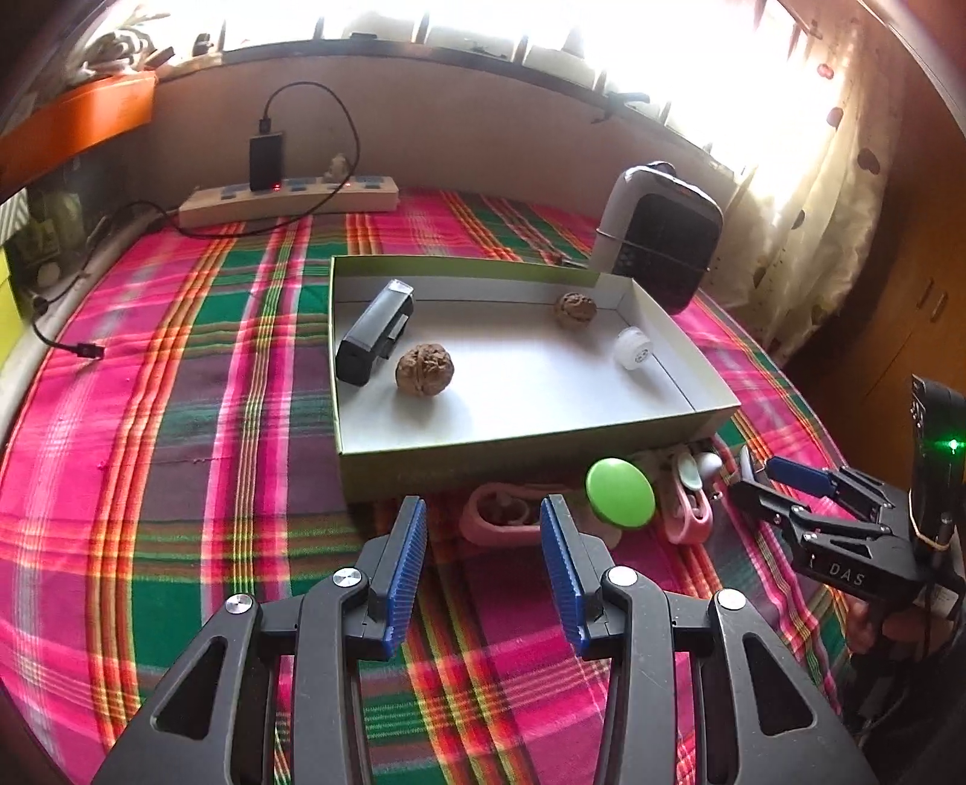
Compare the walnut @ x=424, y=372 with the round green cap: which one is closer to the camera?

round green cap

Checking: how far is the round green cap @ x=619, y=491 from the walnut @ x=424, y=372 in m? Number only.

0.102

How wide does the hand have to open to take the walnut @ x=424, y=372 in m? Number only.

0.028

